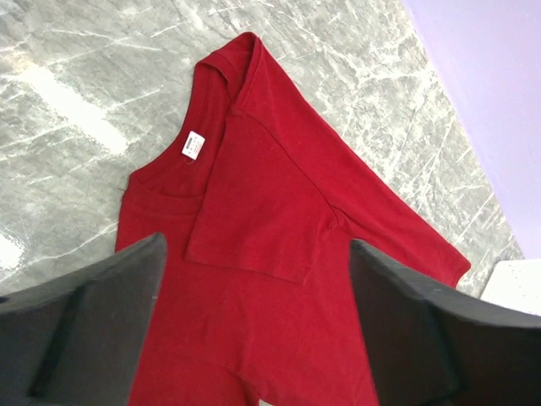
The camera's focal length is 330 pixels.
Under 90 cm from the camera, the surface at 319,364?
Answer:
yes
